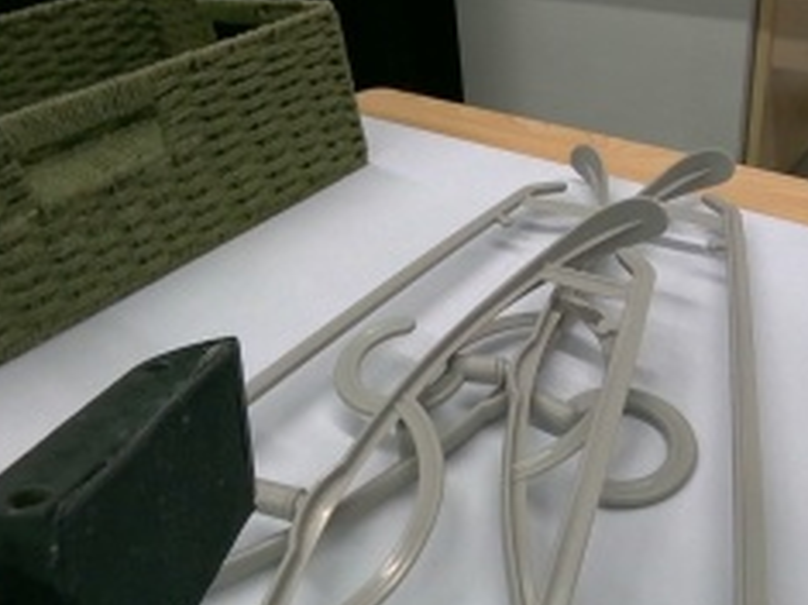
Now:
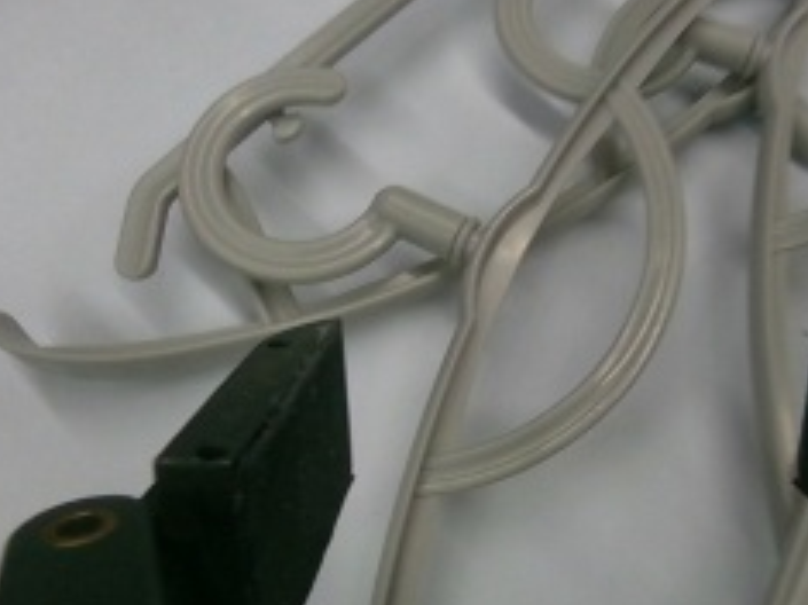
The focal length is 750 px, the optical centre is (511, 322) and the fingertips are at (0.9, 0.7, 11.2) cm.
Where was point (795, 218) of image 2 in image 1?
[529, 460]
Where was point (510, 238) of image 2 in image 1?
[325, 497]
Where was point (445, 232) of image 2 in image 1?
[285, 502]
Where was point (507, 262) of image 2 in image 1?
[322, 513]
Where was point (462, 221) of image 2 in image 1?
[295, 492]
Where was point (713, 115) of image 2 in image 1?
[483, 411]
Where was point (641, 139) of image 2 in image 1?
[416, 427]
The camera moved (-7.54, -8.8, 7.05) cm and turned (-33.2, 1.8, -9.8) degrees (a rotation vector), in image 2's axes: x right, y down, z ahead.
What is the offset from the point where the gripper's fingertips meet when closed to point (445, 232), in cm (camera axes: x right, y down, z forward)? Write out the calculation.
Same point in image 1: (285, 502)
Lens distortion: small
Without the rotation = (285, 502) rotated by (33.2, -1.8, 9.8) degrees = (257, 7)
Disparity in y = 7 − 232 = -225 px
Pixels from centre = 7 − 322 = -315 px
Depth = (focal length × move down − pixels from centre × move ahead) / disparity = (750 × (-8.8) − (-315) × 7.05) / (-225) = (-6600 − (-2220.75)) / (-225) = -4379.25 / (-225) = 19.5 cm
Right of the camera = (x − centre x) × depth / focal length = (445 − 511) × 19.5 / 750 = -1.7 cm
Down from the camera = (y − centre y) × depth / focal length = (232 − 322) × 19.5 / 750 = -2.3 cm
Offset = (right, down, depth) − fingertips = (-1.7, -2.3, 19.5) − (0.9, 0.7, 11.2) = (-2.6, -3.0, 8.3) cm
Would closing now pinch that exact spot? no
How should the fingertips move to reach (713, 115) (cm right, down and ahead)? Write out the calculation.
Same point in image 1: (483, 411)
Lens distortion: small
Without the rotation = (483, 411) rotated by (33.2, -1.8, 9.8) degrees = (479, -58)
Disparity in x = 479 − 713 = -234 px
Pixels from centre = 479 − 511 = -32 px
Depth = (focal length × move right − pixels from centre × move ahead) / disparity = (750 × (-7.54) − (-32) × 7.05) / (-234) = (-5655 − (-225.6)) / (-234) = -5429.4 / (-234) = 23.2 cm
Right of the camera = (x − centre x) × depth / focal length = (713 − 511) × 23.2 / 750 = 6.2 cm
Down from the camera = (y − centre y) × depth / focal length = (115 − 322) × 23.2 / 750 = -6.4 cm
Offset = (right, down, depth) − fingertips = (6.2, -6.4, 23.2) − (0.9, 0.7, 11.2) = (5.3, -7.1, 12.0) cm
Would closing now pinch that exact spot? no
